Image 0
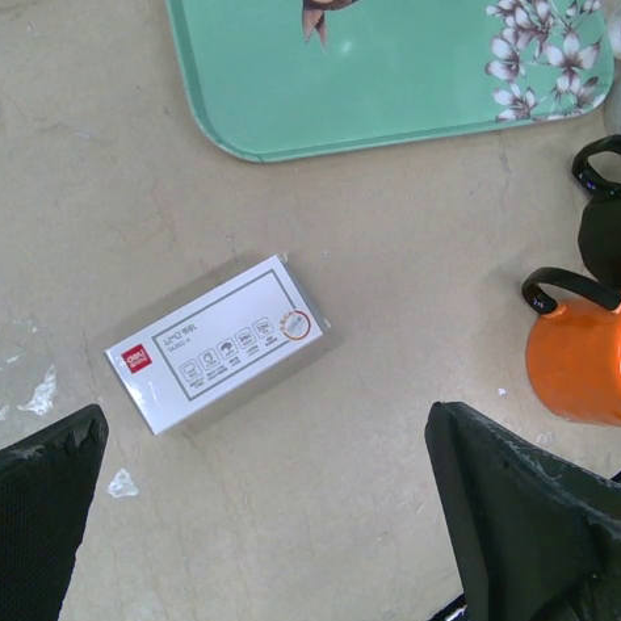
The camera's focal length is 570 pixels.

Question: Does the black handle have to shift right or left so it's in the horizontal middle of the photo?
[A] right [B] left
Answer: B

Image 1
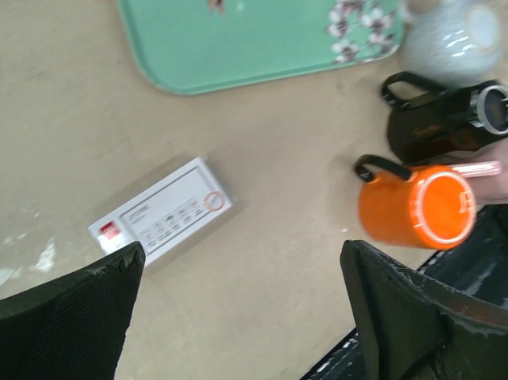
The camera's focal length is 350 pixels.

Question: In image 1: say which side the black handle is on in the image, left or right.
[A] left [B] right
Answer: B

